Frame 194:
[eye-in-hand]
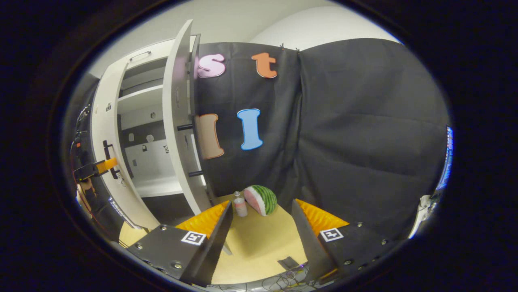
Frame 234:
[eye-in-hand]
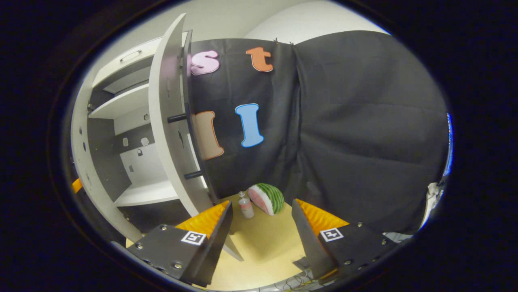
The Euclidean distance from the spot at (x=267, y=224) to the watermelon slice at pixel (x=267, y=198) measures 15 centimetres.
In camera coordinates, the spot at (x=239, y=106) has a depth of 68 centimetres.
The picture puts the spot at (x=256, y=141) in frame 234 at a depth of 76 centimetres.
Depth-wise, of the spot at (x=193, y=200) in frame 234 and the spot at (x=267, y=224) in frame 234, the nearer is the spot at (x=193, y=200) in frame 234.
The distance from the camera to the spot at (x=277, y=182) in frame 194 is 94 centimetres.
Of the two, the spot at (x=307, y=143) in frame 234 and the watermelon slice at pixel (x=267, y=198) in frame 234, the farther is the spot at (x=307, y=143) in frame 234.
